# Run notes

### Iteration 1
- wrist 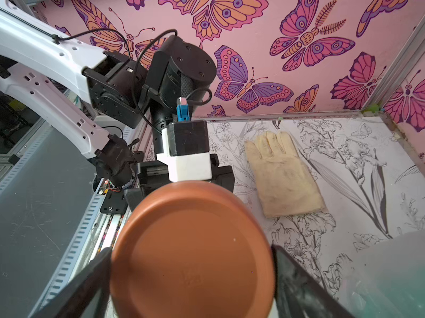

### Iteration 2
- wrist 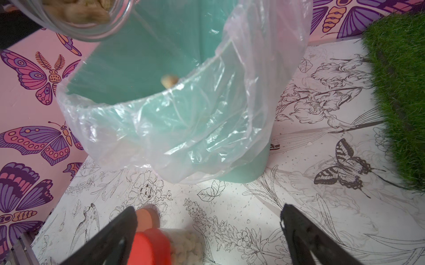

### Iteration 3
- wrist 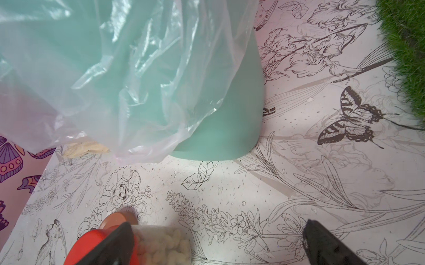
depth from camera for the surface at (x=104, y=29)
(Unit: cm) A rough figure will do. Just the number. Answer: 8
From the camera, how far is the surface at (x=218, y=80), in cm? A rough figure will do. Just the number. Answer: 12
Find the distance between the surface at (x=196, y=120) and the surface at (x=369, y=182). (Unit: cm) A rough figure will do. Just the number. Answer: 21
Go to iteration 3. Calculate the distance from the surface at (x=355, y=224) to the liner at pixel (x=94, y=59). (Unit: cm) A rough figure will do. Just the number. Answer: 26
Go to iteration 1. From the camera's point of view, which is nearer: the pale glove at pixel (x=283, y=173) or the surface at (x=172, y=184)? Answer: surface at (x=172, y=184)
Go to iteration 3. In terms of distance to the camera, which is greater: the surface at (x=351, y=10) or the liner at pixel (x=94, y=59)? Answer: surface at (x=351, y=10)
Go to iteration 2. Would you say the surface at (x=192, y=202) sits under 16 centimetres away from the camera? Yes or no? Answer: no
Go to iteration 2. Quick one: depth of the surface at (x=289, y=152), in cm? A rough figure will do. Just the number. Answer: 29
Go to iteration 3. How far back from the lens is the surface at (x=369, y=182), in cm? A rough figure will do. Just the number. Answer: 19
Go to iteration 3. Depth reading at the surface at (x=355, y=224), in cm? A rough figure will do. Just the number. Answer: 18
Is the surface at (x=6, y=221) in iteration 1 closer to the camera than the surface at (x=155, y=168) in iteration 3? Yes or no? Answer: no
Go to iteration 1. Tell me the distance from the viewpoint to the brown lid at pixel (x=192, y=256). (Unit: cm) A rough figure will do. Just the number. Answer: 8
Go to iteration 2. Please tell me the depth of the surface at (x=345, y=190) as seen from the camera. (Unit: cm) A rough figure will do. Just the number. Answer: 23
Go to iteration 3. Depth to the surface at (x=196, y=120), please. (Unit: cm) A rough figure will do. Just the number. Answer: 14
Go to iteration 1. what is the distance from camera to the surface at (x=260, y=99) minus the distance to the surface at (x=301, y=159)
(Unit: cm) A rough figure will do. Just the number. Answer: 13
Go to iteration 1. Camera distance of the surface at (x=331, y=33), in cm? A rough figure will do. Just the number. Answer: 50
